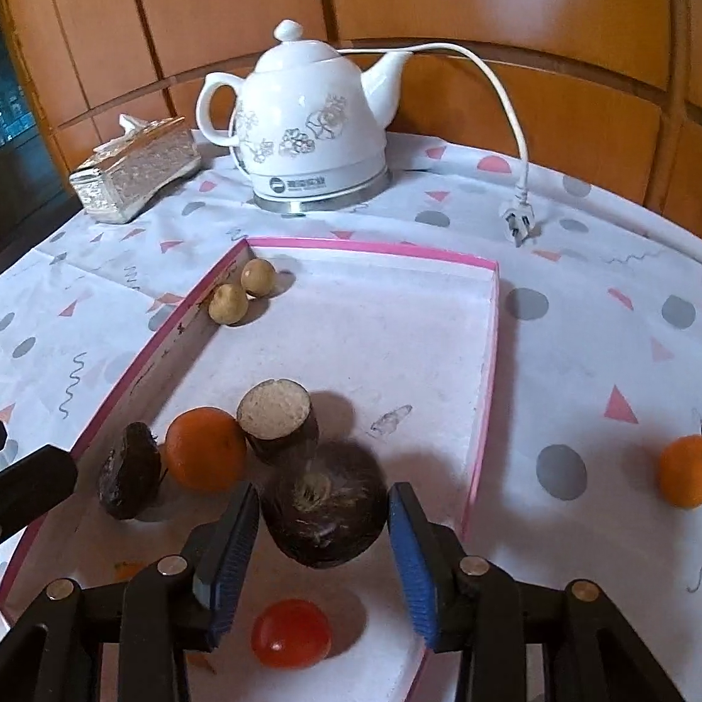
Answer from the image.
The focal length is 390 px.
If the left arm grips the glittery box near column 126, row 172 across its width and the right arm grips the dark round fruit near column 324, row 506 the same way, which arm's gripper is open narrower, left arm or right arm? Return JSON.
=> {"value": "right arm"}
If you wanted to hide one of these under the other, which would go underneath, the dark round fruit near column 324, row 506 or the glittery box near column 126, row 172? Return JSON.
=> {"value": "the dark round fruit"}
